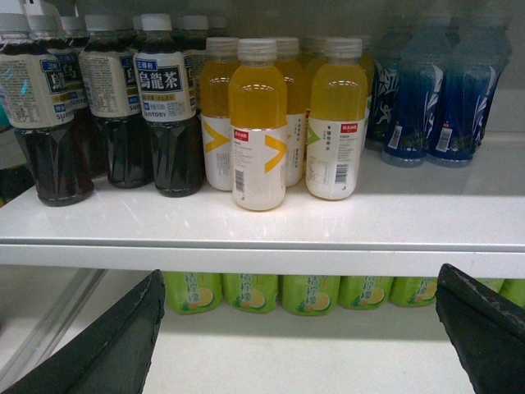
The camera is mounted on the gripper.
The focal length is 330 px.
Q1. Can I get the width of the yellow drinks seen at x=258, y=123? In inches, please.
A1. about 2.2in

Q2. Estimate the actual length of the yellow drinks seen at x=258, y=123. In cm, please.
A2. about 18.3cm

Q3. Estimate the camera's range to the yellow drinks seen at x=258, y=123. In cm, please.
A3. about 33.8cm

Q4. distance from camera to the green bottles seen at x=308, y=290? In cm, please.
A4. about 55.0cm

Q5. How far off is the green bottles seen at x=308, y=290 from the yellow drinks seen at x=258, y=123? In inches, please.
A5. about 12.6in

